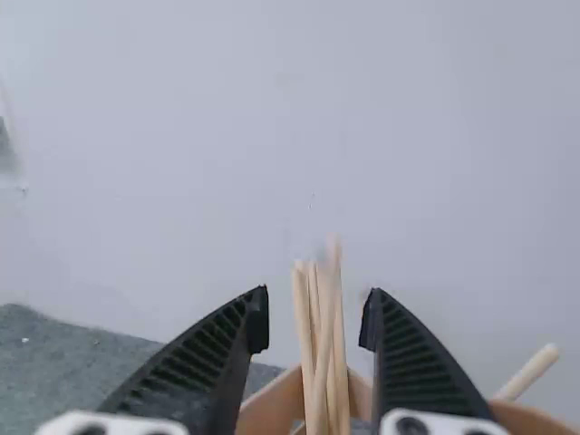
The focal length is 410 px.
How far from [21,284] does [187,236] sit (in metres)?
0.310

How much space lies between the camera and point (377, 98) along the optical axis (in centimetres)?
33.7

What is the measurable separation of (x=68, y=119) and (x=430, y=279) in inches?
16.23

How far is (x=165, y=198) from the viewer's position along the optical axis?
0.448 metres

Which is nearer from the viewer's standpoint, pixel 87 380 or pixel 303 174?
pixel 303 174

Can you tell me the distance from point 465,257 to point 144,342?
1.263 feet

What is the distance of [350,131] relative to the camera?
354 millimetres

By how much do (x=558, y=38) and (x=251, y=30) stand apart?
23.3cm

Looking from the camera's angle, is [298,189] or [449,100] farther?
[298,189]

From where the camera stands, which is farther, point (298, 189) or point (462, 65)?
point (298, 189)

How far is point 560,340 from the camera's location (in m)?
0.354

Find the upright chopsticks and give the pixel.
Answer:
[319, 362]

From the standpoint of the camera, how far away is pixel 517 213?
0.331 meters

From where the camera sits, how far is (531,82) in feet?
0.972

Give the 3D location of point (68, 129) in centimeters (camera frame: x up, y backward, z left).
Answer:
(9.8, -45.1, 25.3)

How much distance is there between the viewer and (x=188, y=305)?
49.9 cm

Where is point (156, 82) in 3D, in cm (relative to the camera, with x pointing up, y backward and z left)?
(13.2, -39.7, 13.8)

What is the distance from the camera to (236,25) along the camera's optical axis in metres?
0.354
